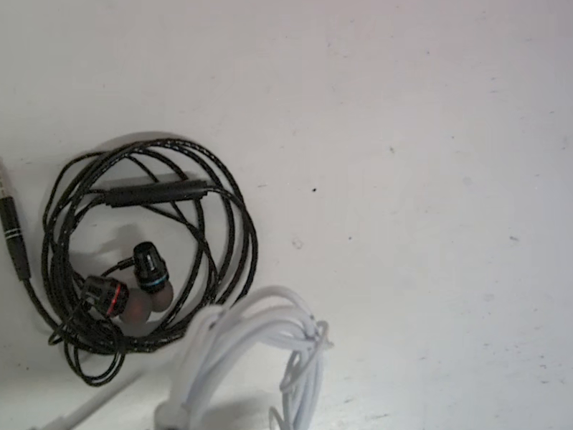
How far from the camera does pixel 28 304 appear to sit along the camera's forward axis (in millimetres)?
159

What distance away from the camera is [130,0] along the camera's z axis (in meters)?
0.179

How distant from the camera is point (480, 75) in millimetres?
230

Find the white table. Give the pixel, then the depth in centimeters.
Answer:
(541, 134), 23.8 centimeters

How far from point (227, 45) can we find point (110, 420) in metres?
0.141

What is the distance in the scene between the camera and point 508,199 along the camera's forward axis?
230 mm

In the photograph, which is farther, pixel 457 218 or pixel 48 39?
pixel 457 218

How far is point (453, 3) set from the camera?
0.229m

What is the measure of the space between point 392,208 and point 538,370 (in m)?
0.086

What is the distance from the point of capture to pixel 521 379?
22.5cm

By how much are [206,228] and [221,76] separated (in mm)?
57

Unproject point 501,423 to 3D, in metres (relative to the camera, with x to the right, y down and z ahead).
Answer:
(0.081, 0.077, 0.220)

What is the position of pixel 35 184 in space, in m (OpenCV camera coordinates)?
(-0.093, -0.010, 0.162)

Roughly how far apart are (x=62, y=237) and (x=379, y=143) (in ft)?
0.431

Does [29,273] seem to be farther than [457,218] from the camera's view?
No

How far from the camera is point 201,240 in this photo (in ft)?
0.589

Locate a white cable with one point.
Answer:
(202,355)

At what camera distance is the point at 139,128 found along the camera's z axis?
0.177 meters

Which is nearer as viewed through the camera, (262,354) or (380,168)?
(262,354)
